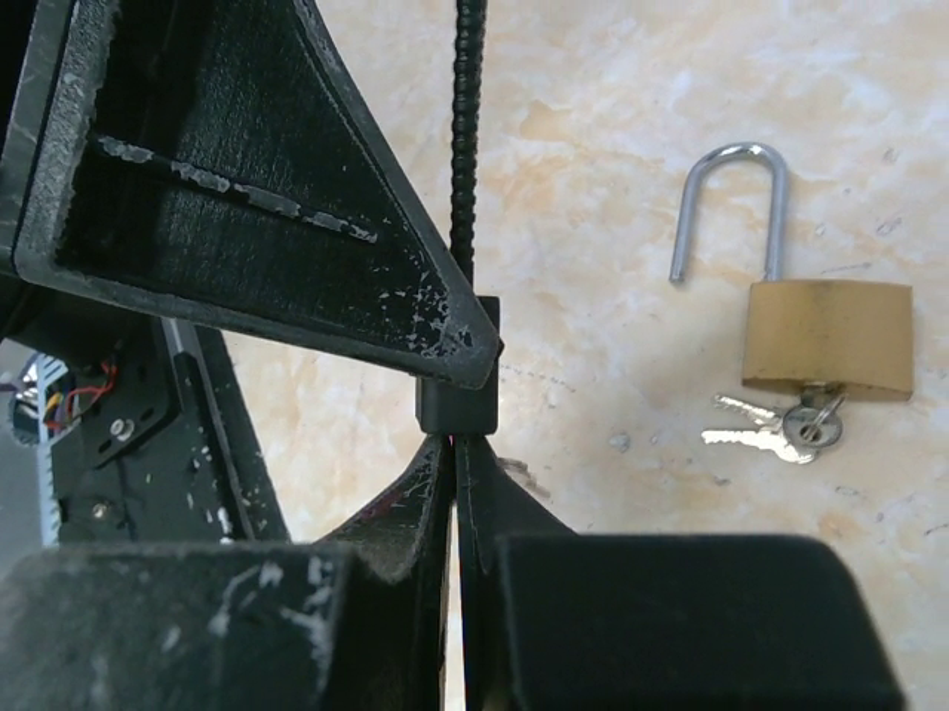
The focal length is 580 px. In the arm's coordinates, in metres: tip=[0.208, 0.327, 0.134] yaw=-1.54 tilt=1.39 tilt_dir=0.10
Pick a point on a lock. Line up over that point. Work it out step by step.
Lock: pixel (819, 334)
Where the gripper would land: (459, 439)
Offset right in the picture ≈ 0.111 m
Offset up in the picture ≈ 0.061 m
Picture right, in the arm's axes = (cos(yaw), sin(yaw)) = (cos(-1.54), sin(-1.54)) = (0.031, -1.000)
Picture up, in the arm's axes = (-sin(yaw), cos(yaw)) = (1.000, 0.031)
Move = offset right * picture right + offset up * picture up = 0.111 * (0.031, -1.000) + 0.061 * (1.000, 0.031) = (0.064, -0.109) m
Target = tip + move = (0.208, 0.327) + (0.064, -0.109) = (0.272, 0.218) m
Length of the move = sqrt(0.064^2 + (-0.109)^2) = 0.126 m
Lined up before moving (within 0.02 m)? 0.126 >= 0.02, so no
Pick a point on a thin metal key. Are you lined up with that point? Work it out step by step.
Thin metal key: pixel (768, 437)
Where the gripper would land: (459, 439)
Offset right in the picture ≈ 0.086 m
Offset up in the picture ≈ 0.028 m
Picture right, in the arm's axes = (cos(yaw), sin(yaw)) = (cos(-1.54), sin(-1.54)) = (0.031, -1.000)
Picture up, in the arm's axes = (-sin(yaw), cos(yaw)) = (1.000, 0.031)
Move = offset right * picture right + offset up * picture up = 0.086 * (0.031, -1.000) + 0.028 * (1.000, 0.031) = (0.031, -0.085) m
Target = tip + move = (0.208, 0.327) + (0.031, -0.085) = (0.239, 0.242) m
Length of the move = sqrt(0.031^2 + (-0.085)^2) = 0.090 m
Lined up (within 0.02 m)? 0.090 >= 0.02, so no
